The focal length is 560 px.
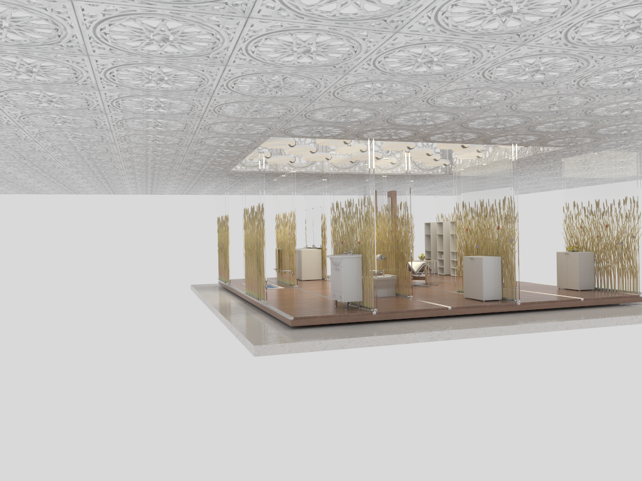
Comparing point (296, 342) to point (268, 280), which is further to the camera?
point (268, 280)

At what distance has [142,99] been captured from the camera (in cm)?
662

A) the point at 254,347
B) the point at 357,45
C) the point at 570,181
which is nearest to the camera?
the point at 357,45

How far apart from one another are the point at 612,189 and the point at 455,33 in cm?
694

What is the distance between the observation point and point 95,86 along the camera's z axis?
602 cm

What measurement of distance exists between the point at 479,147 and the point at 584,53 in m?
7.18

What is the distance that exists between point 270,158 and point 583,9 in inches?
388

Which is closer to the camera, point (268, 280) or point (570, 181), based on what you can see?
point (570, 181)

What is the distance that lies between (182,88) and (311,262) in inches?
340

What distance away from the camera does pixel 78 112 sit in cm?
719

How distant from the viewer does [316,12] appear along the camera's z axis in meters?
4.16

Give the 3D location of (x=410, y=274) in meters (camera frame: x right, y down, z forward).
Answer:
(1.59, 0.60, 9.80)

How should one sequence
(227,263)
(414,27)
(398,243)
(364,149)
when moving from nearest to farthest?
(414,27) → (364,149) → (398,243) → (227,263)

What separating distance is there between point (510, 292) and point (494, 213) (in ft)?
4.40

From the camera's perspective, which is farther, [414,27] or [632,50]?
[632,50]

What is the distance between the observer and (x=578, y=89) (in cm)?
655

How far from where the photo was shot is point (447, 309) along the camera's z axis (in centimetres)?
847

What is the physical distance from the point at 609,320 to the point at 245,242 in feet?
21.2

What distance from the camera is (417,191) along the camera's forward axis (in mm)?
21491

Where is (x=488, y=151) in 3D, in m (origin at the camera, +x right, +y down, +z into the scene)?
(2.86, -1.53, 9.52)

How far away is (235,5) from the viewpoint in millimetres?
4021

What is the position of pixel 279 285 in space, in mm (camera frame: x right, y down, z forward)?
(-956, 1058, 12938)

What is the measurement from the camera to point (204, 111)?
290 inches
